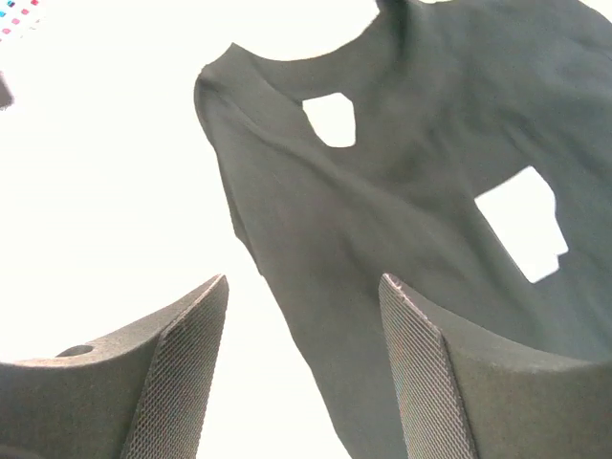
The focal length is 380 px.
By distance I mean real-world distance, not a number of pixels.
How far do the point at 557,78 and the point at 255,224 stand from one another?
22.4 centimetres

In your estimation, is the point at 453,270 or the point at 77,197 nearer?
the point at 453,270

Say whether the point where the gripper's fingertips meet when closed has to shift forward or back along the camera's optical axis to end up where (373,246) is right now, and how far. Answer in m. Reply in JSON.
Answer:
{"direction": "forward", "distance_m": 0.109}

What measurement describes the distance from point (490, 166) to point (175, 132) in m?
0.224

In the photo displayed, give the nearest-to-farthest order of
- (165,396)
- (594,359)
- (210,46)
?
1. (165,396)
2. (594,359)
3. (210,46)

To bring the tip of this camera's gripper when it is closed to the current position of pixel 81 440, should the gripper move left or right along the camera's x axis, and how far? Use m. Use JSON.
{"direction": "left", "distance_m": 0.034}

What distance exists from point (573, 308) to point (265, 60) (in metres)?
0.268

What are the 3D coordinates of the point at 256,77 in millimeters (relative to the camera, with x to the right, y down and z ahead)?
(-36, -113, 272)

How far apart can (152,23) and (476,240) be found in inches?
11.25

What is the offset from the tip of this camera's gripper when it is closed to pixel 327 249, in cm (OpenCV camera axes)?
(1.6, -0.9, 11.3)

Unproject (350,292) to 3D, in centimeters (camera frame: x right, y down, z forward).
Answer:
(3.0, 4.0, 26.0)

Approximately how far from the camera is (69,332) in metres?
0.290

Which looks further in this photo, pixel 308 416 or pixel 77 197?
pixel 77 197

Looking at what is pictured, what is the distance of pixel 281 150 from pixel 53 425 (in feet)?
0.762

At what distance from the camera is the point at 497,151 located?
0.248 meters

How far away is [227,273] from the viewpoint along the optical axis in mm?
273

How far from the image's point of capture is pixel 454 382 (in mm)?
75

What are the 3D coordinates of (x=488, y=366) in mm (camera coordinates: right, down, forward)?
(30, 22, 62)

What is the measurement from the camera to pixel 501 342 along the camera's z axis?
0.082m

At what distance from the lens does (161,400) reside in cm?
8.4

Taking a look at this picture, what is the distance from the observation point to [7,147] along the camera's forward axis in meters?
0.300

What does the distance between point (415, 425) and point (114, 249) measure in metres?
0.258

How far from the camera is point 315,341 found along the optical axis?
0.863ft

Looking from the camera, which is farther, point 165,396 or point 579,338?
point 579,338

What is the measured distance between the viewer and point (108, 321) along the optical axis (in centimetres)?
28.6

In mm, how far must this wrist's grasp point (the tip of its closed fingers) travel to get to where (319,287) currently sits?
116

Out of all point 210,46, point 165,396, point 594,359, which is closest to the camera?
point 165,396
